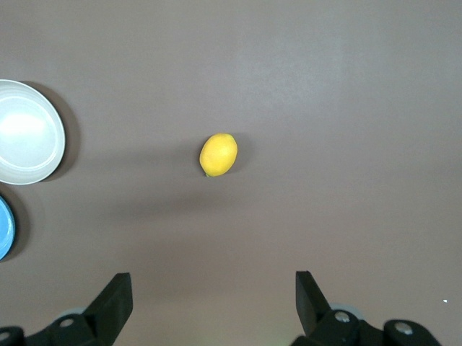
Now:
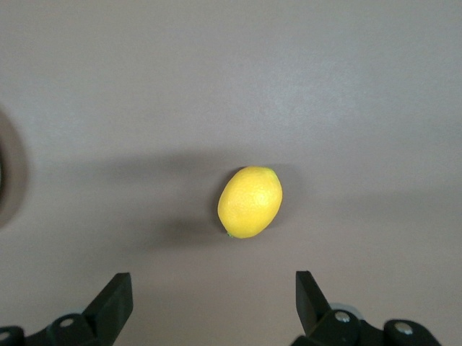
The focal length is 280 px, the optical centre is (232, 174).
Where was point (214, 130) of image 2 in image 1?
[196, 112]
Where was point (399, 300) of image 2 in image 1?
[313, 219]
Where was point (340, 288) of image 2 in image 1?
[277, 212]
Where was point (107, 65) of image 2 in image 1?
[130, 70]
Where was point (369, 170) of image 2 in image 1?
[293, 137]
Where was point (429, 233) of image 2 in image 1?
[330, 176]
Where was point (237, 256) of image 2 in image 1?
[212, 192]
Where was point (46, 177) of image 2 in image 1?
[90, 141]
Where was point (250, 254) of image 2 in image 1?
[220, 190]
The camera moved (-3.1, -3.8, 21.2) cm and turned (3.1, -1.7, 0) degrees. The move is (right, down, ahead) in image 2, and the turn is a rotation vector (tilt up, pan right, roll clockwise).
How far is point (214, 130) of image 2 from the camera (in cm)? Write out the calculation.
Same point in image 1: (196, 112)
Lens distortion: small
Without the rotation = (196, 112) rotated by (-3.1, 1.7, 0) degrees = (205, 128)
Disparity in x = 205 − 214 = -9 px, too small to triangulate
Estimated depth ≈ 33.4 cm
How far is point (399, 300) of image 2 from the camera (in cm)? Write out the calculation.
Same point in image 1: (313, 219)
Lens distortion: small
Without the rotation = (313, 219) rotated by (-3.1, 1.7, 0) degrees = (323, 235)
Disparity in x = 323 − 399 = -76 px
Pixels from centre = 323 − 232 = 91 px
Depth = (focal length × move right − pixels from centre × move ahead) ÷ disparity = (280 × (-3.1) − 91 × 21.2) ÷ (-76) = (-868 − 1929.2) ÷ (-76) = -2797.2 ÷ (-76) = 36.8 cm
